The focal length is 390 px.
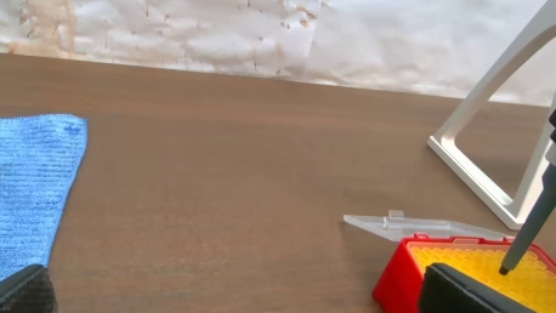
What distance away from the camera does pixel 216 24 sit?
22.63 inches

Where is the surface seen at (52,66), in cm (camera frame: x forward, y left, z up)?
(50.7, 31.2, 12.6)

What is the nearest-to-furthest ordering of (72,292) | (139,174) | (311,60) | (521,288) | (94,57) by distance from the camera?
1. (72,292)
2. (521,288)
3. (139,174)
4. (94,57)
5. (311,60)

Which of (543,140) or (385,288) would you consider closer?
(385,288)

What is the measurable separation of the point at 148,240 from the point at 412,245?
0.201m

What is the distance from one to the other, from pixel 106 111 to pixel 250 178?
0.641 feet

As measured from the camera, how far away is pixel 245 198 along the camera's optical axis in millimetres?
385

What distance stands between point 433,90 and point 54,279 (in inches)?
27.31

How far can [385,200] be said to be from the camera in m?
0.440

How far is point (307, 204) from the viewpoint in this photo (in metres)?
0.403

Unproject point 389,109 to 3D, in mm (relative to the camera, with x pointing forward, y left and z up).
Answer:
(647, -173, 74)

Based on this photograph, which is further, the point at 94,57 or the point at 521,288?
the point at 94,57

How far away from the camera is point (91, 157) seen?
0.374m

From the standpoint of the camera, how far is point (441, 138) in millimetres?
558

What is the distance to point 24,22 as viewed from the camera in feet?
1.628

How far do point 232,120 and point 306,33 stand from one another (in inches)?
8.52

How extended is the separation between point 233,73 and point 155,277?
0.406 m

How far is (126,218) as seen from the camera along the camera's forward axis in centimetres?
32.3

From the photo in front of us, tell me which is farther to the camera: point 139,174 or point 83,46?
point 83,46

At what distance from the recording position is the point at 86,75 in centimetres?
50.7

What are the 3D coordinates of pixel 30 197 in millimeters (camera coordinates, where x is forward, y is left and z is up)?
(308, 208, -35)

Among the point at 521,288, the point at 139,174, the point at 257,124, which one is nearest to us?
the point at 521,288

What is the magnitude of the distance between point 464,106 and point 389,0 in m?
0.220
